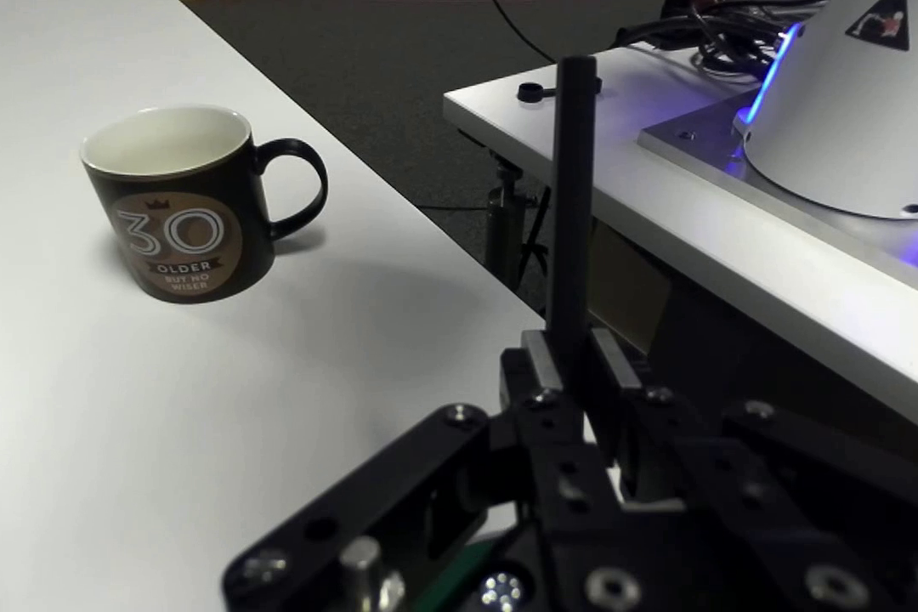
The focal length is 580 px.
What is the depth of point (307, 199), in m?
0.445
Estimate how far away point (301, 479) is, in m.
0.268
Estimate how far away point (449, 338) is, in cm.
33.7
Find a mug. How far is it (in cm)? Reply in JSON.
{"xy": [205, 249], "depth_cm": 33.2}
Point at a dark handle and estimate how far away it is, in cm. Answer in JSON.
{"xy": [280, 147], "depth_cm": 34.2}
